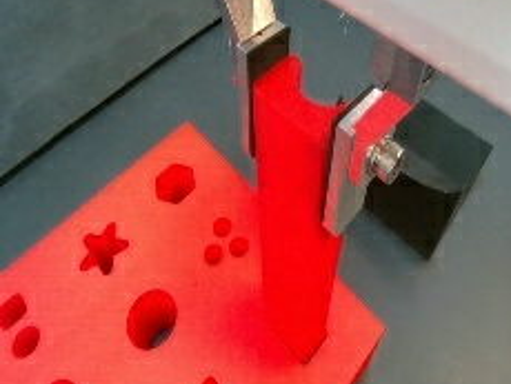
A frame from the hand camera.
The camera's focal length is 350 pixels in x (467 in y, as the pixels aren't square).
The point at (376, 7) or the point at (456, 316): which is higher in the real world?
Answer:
The point at (376, 7) is higher.
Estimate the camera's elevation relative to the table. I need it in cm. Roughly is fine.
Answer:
It's 27 centimetres up.
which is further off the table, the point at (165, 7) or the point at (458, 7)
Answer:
It's the point at (458, 7).
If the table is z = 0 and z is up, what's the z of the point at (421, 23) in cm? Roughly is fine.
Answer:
Its height is 23 centimetres.
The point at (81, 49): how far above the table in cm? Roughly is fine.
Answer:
Its height is 4 centimetres.
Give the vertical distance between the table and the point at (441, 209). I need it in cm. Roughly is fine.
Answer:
It's 5 centimetres up.
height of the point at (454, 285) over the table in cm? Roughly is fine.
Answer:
Its height is 0 centimetres.
